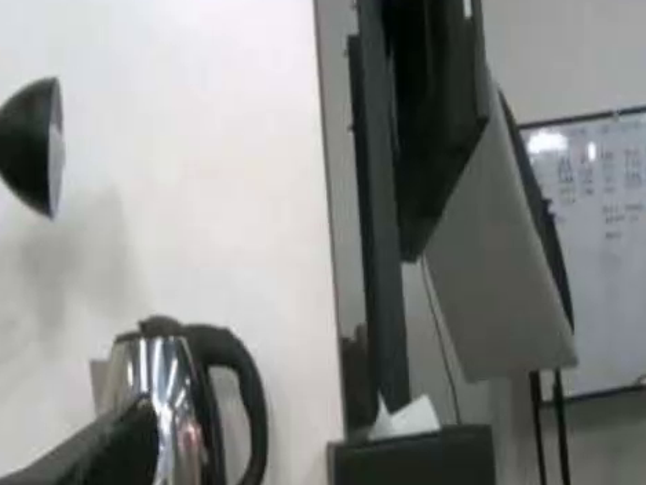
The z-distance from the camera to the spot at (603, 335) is 2.85m.
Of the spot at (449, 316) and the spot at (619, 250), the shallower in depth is the spot at (449, 316).
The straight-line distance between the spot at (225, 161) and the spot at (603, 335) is 2.38m.
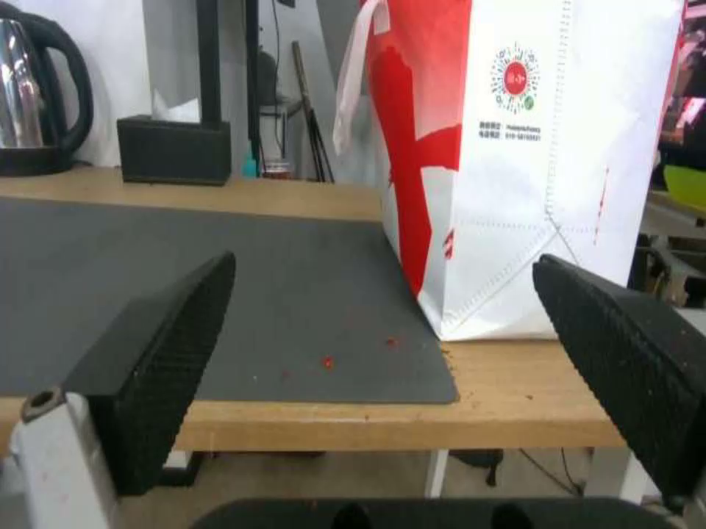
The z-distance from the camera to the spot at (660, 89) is 0.32m.
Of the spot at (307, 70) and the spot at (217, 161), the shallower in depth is the spot at (217, 161).
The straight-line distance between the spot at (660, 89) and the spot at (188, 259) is 0.52m.
